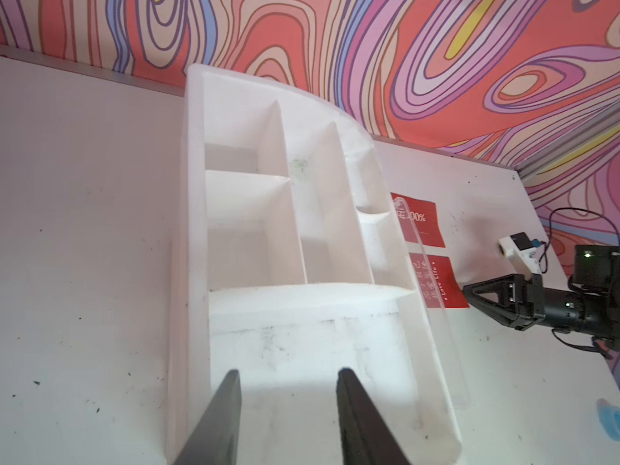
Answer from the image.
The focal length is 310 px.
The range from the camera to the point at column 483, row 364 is 53.9 cm.
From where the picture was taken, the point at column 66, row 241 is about 34.0 cm away.
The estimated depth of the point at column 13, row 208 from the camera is 32.9 cm.
